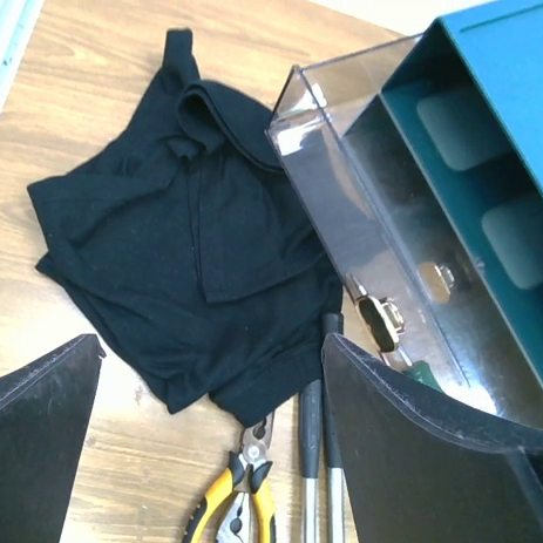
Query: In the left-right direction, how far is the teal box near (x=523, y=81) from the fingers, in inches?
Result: right 8.1in
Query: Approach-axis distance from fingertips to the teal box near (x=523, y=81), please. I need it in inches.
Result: 8.7in
